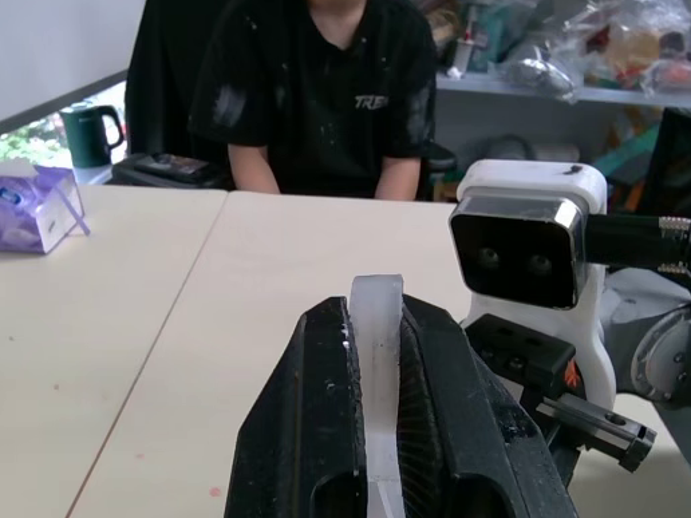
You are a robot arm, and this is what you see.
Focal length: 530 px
**Question:** Compute the depth of the spot at pixel (619, 378) in camera coordinates.
**Answer:** roughly 0.261 metres

**Question:** What's the extra depth of the spot at pixel (676, 3) beyond the person located at (323, 71)?
**Answer:** roughly 0.375 metres

**Question:** Pick the nearer of the spot at pixel (688, 297) and the spot at pixel (547, 58).
**Answer:** the spot at pixel (688, 297)

**Question:** The spot at pixel (375, 321) is how far from the camera?
**Answer:** roughly 0.090 metres

**Question:** If you measured from the camera, would the spot at pixel (240, 499) or the spot at pixel (684, 346) be closer?
**Answer:** the spot at pixel (240, 499)

**Question:** how far the person located at (323, 71) from the spot at pixel (676, 3)
**Answer:** roughly 0.927 metres

